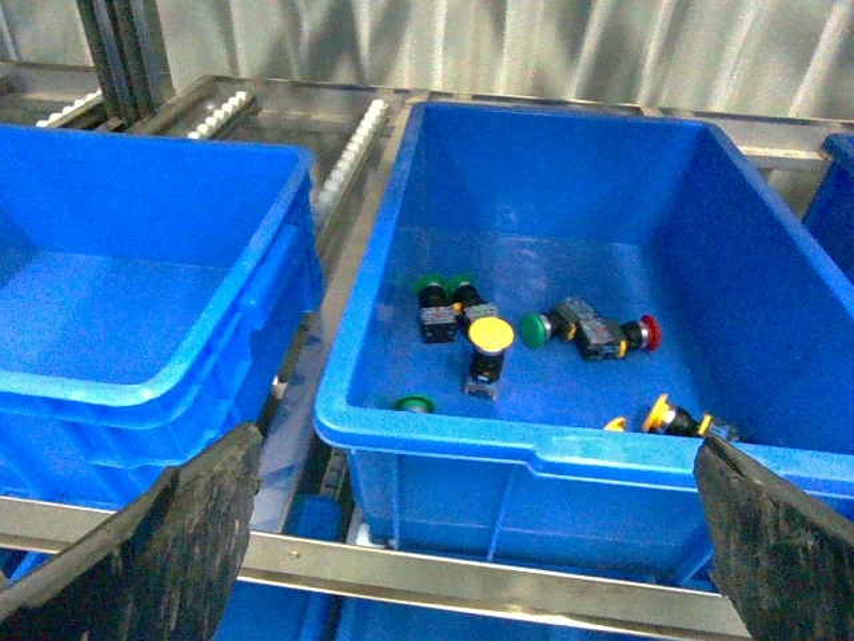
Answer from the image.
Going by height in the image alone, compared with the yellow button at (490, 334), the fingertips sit lower.
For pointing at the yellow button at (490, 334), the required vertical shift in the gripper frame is down.
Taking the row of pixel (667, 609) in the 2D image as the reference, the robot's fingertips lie above it.
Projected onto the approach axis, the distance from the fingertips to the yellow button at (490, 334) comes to 33.8 cm.
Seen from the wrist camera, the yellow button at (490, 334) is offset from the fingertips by 4.9 cm right.
